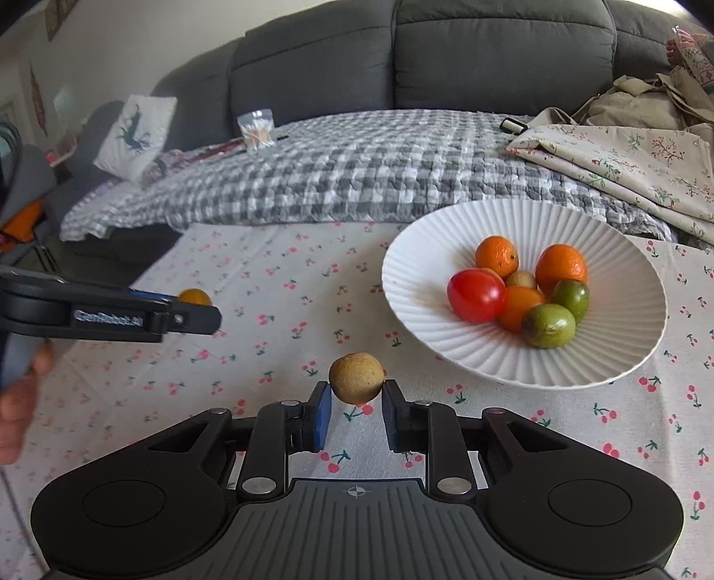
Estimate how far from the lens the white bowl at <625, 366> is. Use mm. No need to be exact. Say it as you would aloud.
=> One hundred thirty-five millimetres.
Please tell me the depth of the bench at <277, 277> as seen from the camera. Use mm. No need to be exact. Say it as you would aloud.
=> Three hundred thirty-six millimetres.
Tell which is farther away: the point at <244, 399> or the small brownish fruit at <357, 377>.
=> The point at <244, 399>.
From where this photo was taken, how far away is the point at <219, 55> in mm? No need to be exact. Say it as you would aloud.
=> Nine hundred eight millimetres.
